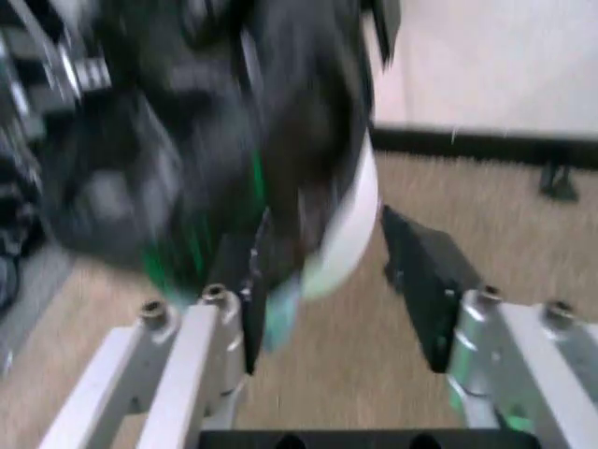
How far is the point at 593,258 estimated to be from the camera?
1.327 ft

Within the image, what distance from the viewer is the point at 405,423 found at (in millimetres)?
377

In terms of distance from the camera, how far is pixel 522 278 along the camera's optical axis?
418mm

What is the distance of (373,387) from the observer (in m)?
0.407

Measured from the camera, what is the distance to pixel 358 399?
405 millimetres

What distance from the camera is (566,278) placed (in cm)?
40.2

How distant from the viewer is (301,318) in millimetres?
488

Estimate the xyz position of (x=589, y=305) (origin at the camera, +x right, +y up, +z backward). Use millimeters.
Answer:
(375, -76, -380)

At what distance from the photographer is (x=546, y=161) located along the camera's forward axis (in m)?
0.487

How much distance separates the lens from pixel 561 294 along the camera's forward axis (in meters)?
0.395
